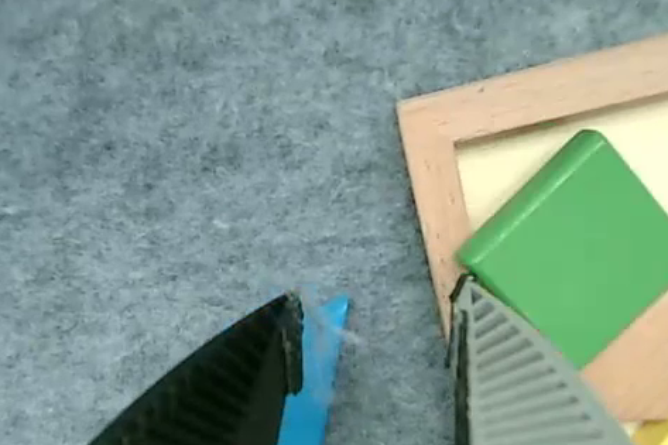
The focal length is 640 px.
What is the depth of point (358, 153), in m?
0.134
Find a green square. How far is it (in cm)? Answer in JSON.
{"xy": [582, 250], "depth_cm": 12.3}
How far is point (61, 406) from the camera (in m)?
0.152
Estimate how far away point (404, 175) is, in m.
0.135
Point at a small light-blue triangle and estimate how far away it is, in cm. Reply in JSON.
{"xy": [302, 428], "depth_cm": 14.3}
